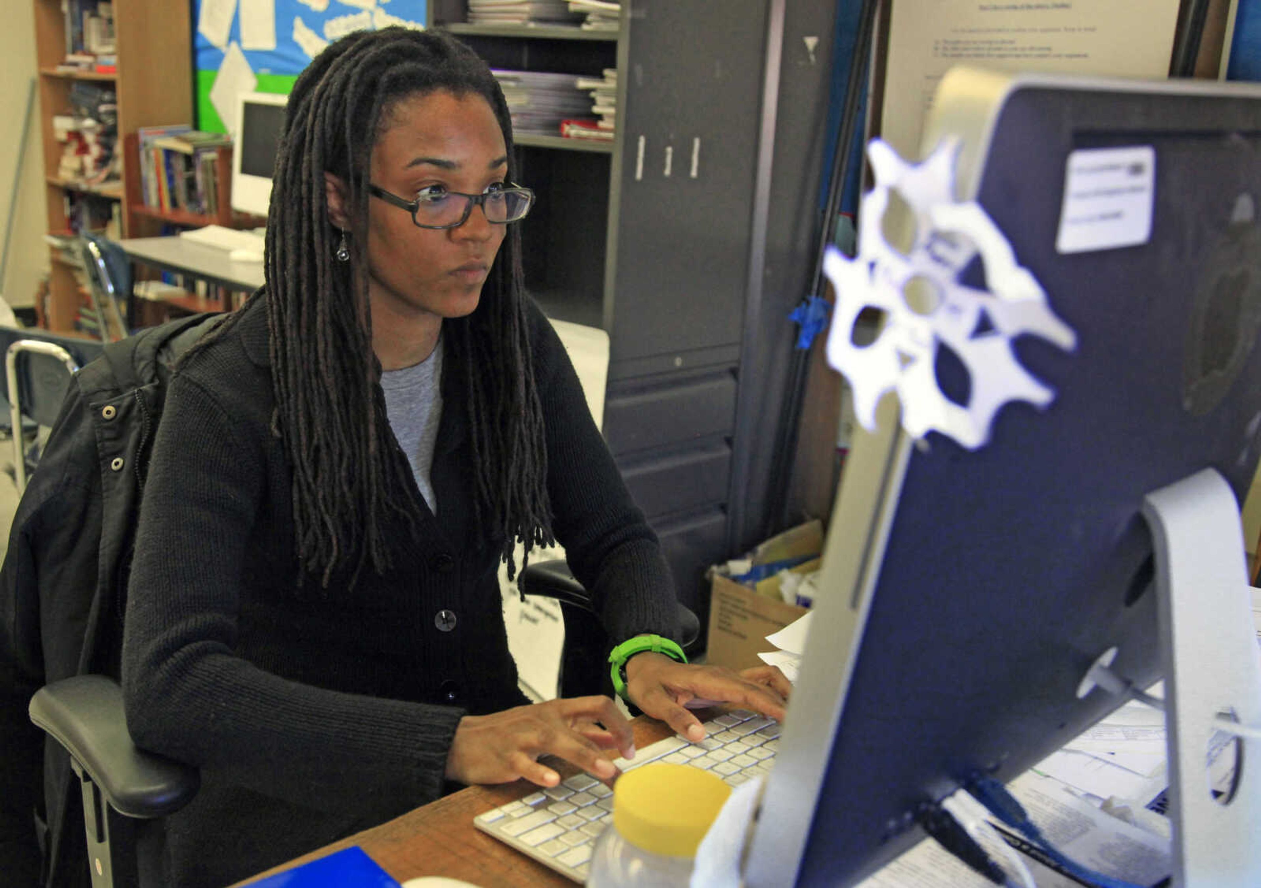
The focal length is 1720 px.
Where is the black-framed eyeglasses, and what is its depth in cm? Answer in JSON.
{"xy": [460, 206], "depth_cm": 130.3}
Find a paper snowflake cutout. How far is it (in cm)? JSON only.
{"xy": [937, 309], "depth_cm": 86.3}
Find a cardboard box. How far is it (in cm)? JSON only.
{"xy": [743, 623], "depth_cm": 214.2}
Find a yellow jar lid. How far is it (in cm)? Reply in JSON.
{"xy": [667, 808], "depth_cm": 98.6}
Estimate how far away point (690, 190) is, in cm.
208.1
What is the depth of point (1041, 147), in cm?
86.4
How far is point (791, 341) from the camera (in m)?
2.291
